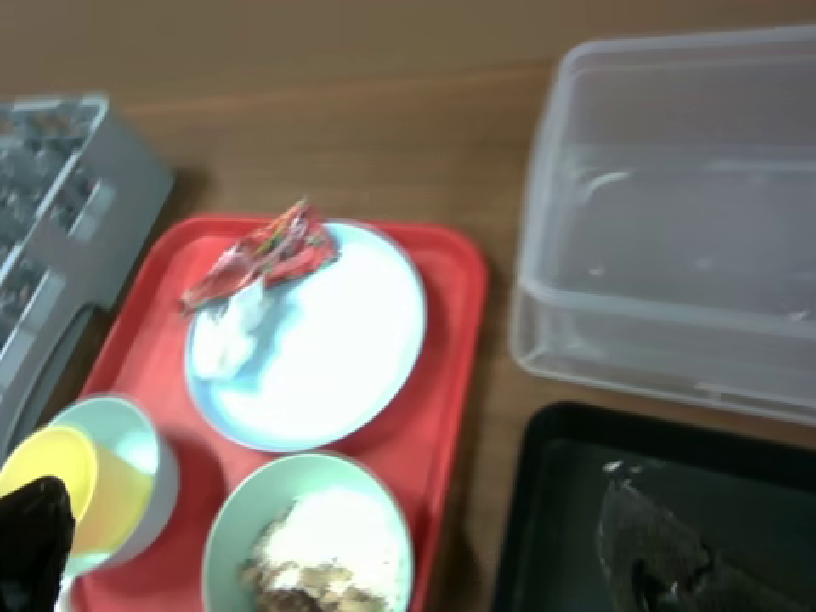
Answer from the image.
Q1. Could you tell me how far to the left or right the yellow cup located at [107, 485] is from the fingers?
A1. left: 13.5 cm

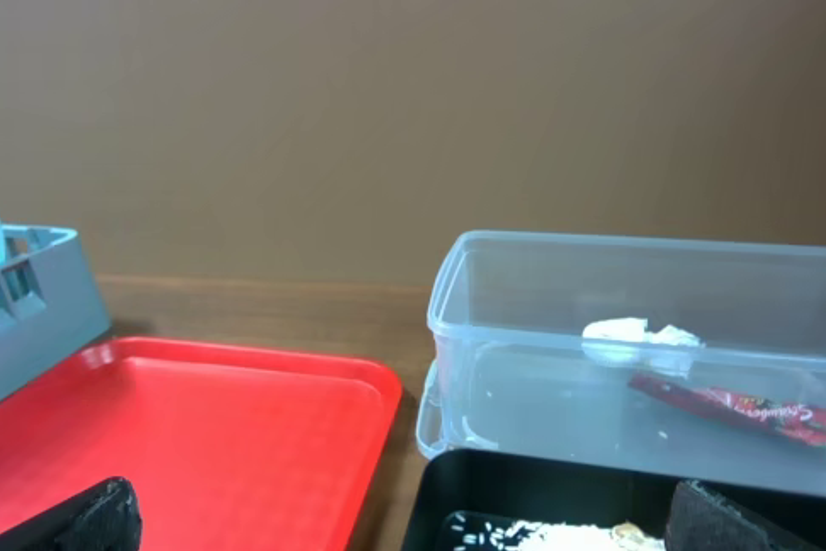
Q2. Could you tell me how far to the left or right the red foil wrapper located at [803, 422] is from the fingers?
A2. right: 22.6 cm

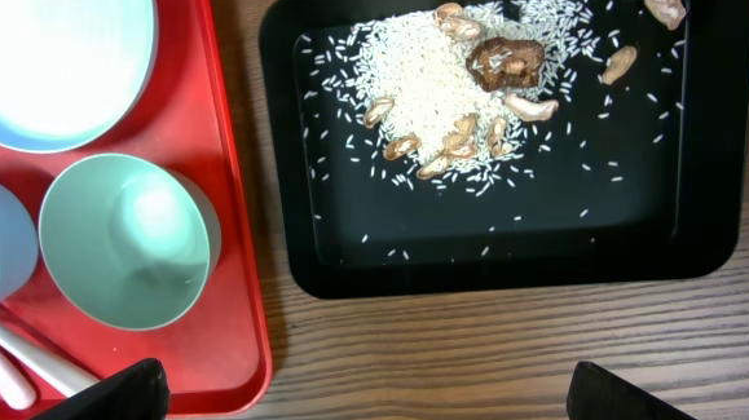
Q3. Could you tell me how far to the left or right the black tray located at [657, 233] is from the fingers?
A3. right: 19.4 cm

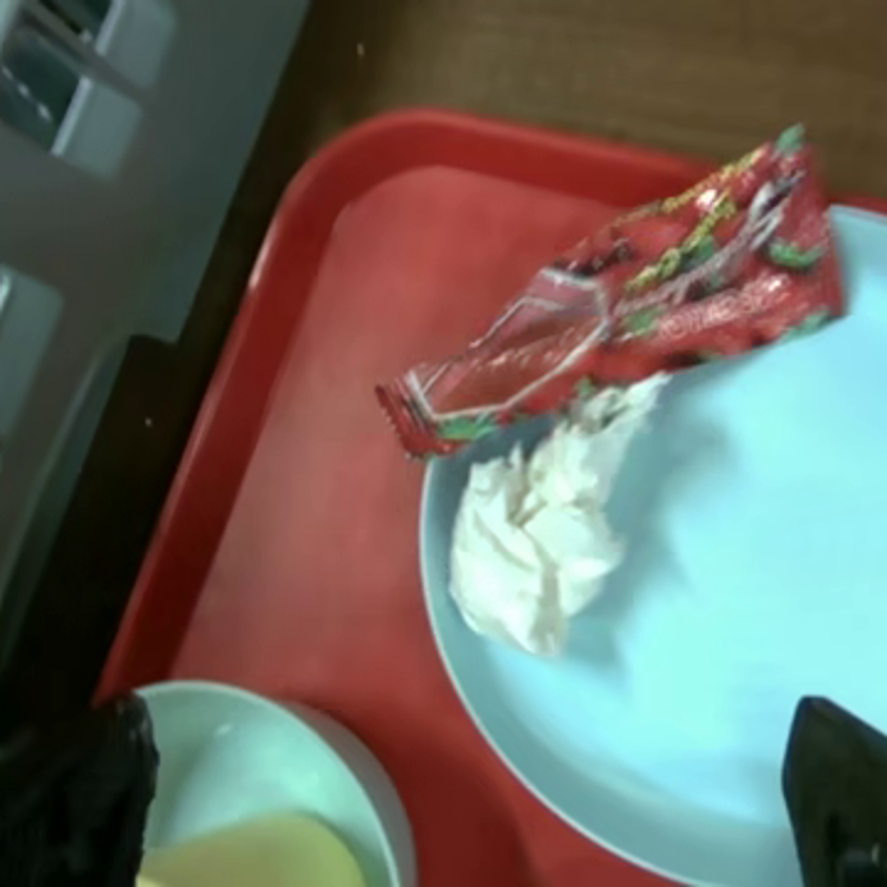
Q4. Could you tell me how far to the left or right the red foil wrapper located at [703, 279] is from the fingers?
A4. right: 6.4 cm

